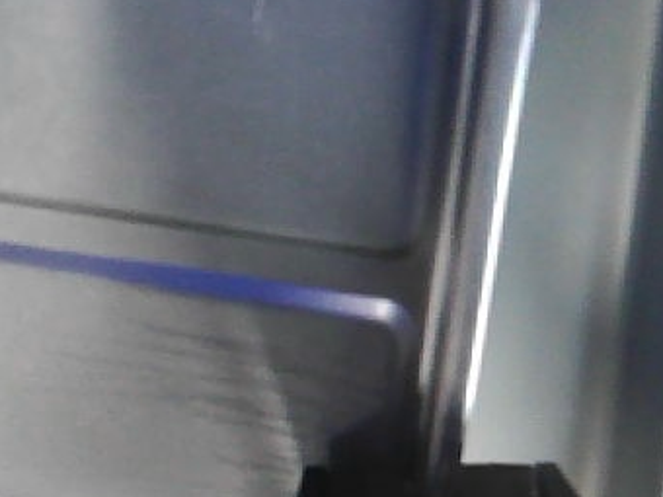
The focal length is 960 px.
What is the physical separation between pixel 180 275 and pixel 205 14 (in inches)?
1.28

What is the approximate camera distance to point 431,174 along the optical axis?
116 millimetres

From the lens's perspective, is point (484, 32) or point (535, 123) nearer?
point (484, 32)

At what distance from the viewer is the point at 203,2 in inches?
4.67

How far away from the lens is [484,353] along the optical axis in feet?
0.482

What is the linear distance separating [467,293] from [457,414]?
14mm

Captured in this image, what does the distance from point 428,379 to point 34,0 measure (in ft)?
0.219

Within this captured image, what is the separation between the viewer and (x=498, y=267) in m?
0.144

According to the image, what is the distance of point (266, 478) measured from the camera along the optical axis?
131mm

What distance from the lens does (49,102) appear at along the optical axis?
0.408 ft

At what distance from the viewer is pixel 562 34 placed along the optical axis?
13.8 centimetres

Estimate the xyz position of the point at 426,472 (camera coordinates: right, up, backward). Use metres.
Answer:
(0.011, -0.026, -0.112)

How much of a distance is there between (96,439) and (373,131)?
0.187 feet

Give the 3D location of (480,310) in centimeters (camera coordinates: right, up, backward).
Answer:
(1.8, -0.7, -11.3)

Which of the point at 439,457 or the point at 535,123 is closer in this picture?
the point at 439,457

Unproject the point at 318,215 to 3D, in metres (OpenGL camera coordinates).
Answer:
(-0.002, 0.004, -0.120)

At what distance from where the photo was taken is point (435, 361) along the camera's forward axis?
11.6cm

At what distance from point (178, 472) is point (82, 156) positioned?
0.145 feet

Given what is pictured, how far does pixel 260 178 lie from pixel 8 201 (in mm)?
33

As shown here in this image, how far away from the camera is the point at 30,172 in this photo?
0.415 ft
